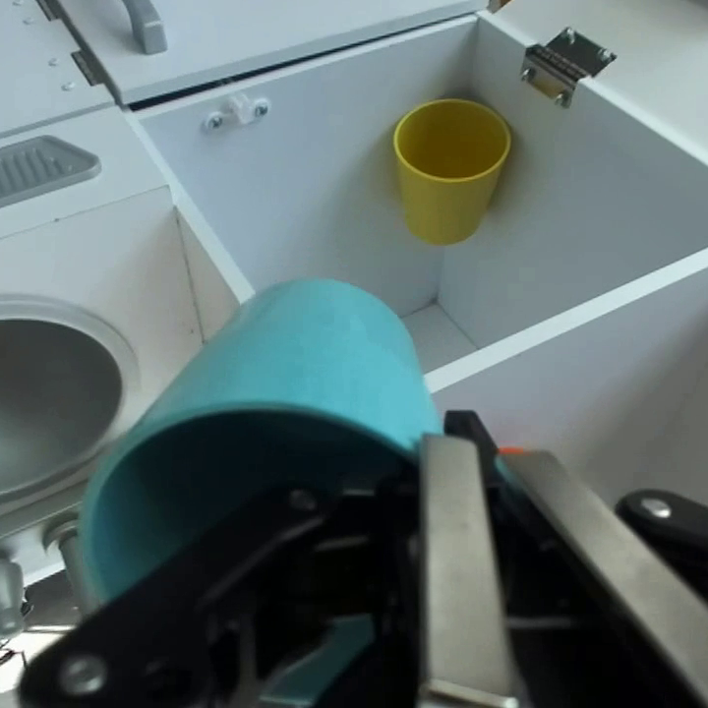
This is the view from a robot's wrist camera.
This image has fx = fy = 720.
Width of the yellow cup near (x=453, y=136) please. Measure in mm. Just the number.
75
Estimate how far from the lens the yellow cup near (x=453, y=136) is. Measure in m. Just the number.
0.517
